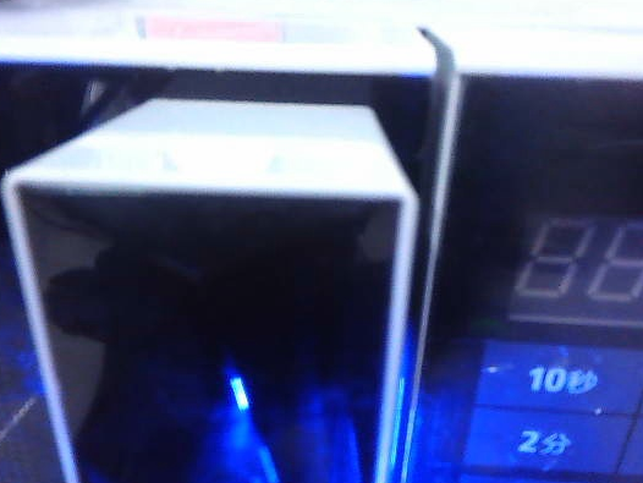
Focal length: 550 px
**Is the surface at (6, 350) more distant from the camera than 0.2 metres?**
No

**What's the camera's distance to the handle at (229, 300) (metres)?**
0.05

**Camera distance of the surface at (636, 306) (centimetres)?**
9

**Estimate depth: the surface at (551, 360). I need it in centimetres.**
9

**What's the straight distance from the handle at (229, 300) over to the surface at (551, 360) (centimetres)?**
6

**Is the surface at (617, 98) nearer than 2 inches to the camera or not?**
No

